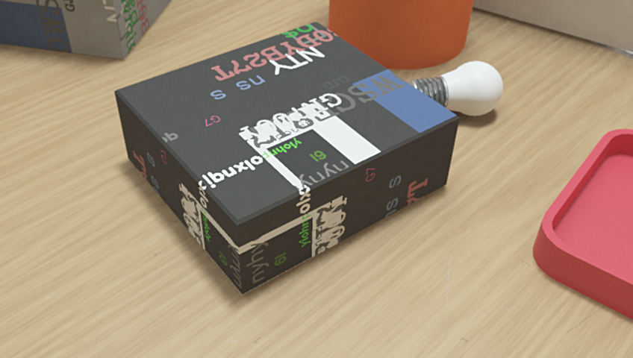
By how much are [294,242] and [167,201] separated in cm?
4.7

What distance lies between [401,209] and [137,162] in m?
0.086

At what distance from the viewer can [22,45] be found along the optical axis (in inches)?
11.01

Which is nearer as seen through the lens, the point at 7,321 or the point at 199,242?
the point at 7,321

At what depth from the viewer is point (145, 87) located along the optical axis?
210 mm

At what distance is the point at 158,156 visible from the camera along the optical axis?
19.8cm

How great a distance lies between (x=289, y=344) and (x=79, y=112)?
12.7 centimetres

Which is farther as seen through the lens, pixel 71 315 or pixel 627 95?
pixel 627 95

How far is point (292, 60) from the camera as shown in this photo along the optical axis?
22.4cm

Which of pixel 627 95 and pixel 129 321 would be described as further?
pixel 627 95

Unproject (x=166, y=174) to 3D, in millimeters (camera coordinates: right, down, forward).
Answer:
(-44, -1, 199)

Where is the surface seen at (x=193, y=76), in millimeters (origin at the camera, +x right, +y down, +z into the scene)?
(-39, -33, 216)

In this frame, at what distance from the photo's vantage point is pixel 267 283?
18.9 centimetres

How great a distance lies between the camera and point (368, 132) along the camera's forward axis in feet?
0.642

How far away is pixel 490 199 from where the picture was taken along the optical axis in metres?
0.217

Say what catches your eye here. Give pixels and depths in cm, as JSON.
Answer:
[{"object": "bulb", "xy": [464, 89], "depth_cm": 23.9}]

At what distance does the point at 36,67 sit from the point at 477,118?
0.173m

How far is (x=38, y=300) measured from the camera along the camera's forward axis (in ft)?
0.601
